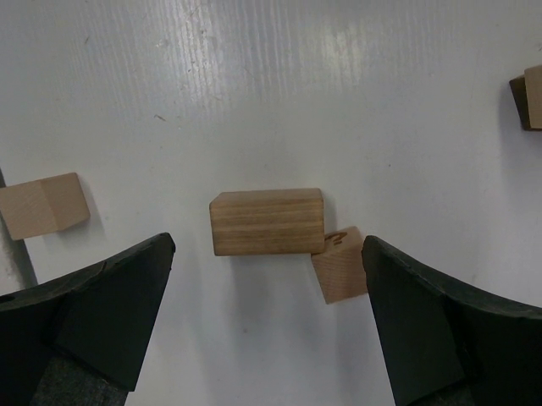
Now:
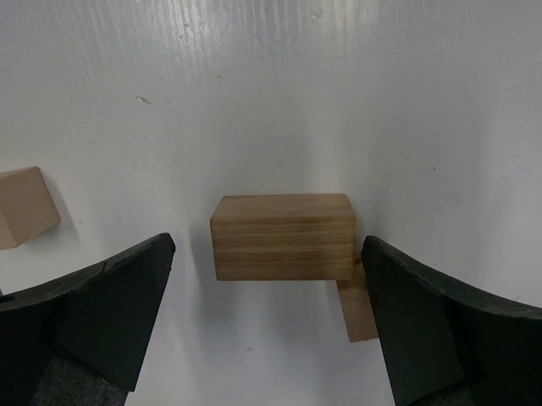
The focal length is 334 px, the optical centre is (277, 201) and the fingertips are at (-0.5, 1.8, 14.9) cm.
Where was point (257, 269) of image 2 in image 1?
[246, 244]
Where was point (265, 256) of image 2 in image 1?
[253, 233]
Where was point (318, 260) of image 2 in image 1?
[294, 236]
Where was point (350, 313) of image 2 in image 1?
[323, 276]
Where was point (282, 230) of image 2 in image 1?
[265, 211]
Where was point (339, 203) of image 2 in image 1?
[312, 192]
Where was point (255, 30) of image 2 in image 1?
[244, 64]
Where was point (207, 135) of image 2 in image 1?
[208, 144]
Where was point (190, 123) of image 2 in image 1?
[195, 134]
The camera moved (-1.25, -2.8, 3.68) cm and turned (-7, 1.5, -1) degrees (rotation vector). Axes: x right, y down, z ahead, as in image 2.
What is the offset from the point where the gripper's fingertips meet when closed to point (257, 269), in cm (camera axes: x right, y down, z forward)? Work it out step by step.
Same point in image 1: (246, 244)
Lens distortion: small
With the camera's turn undone = (246, 244) rotated by (7, -1.5, 1) degrees = (237, 202)
Disparity in y = 202 - 269 = -67 px
Pixels from centre = 202 - 201 = 1 px
Depth = (focal length * move down - pixels from centre * move ahead) / disparity = (334 * (-2.8) - 1 * 3.68) / (-67) = (-935.2 - 3.68) / (-67) = -938.88 / (-67) = 14.0 cm
Right of the camera = (x - centre x) * depth / focal length = (257 - 277) * 14.0 / 334 = -0.8 cm
Down from the camera = (y - centre y) * depth / focal length = (269 - 201) * 14.0 / 334 = 2.9 cm
Offset = (right, down, depth) - fingertips = (-0.8, 2.9, 14.0) - (-0.5, 1.8, 14.9) = (-0.3, 1.1, -0.9) cm
Is that point where the fingertips would close? yes
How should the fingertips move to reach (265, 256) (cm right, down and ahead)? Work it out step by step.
Same point in image 1: (253, 233)
Lens distortion: small
With the camera's turn undone = (253, 233) rotated by (7, -1.5, 1) degrees = (244, 192)
Disparity in y = 192 - 256 = -64 px
Pixels from centre = 192 - 201 = -9 px
Depth = (focal length * move down - pixels from centre * move ahead) / disparity = (334 * (-2.8) - (-9) * 3.68) / (-64) = (-935.2 - (-33.12)) / (-64) = -902.08 / (-64) = 14.1 cm
Right of the camera = (x - centre x) * depth / focal length = (265 - 277) * 14.1 / 334 = -0.5 cm
Down from the camera = (y - centre y) * depth / focal length = (256 - 201) * 14.1 / 334 = 2.3 cm
Offset = (right, down, depth) - fingertips = (-0.5, 2.3, 14.1) - (-0.5, 1.8, 14.9) = (0.0, 0.5, -0.8) cm
Is that point where the fingertips would close? yes
